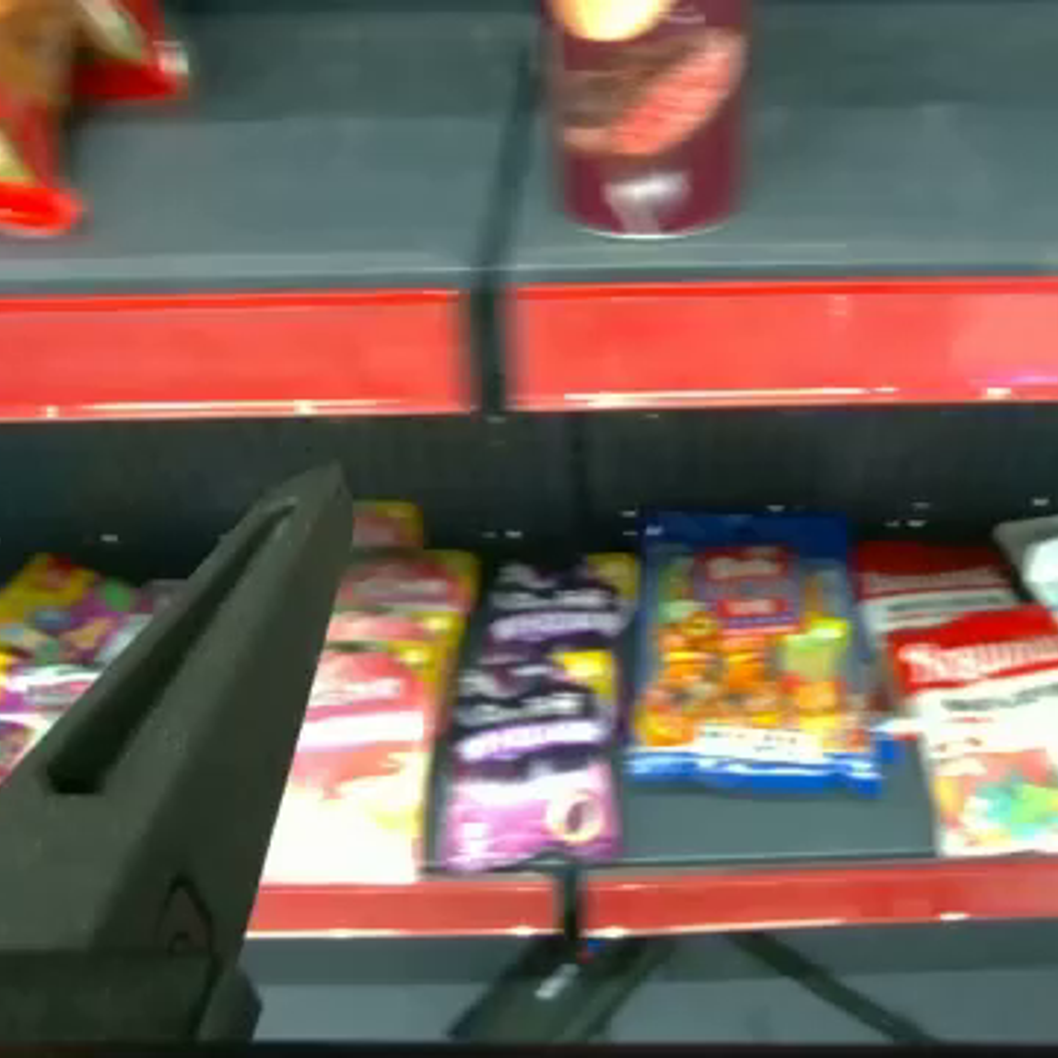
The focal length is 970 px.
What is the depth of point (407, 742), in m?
0.640
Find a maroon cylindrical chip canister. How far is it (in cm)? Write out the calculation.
Pixel: (656, 119)
Opposite edges: (553, 117), (739, 117)
Apparent span = 739 - 553 = 186 px
Physical span ≈ 6.0 cm
Distance from the camera = focal length * physical span / apparent span = 970 * 6.0 / 186 = 31.3 cm
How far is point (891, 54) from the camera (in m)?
0.468
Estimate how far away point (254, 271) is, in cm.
31.7
